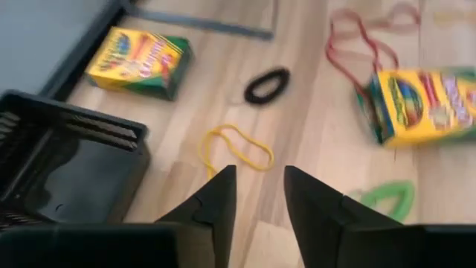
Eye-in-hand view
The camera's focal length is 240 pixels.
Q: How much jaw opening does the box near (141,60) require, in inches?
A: Around 4 in, I'd say.
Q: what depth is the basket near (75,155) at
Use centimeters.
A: Maybe 25 cm.
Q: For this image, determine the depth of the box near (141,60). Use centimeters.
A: The camera is 27 cm from the box near (141,60).
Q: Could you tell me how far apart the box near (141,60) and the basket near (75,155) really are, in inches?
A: 5 in or so.
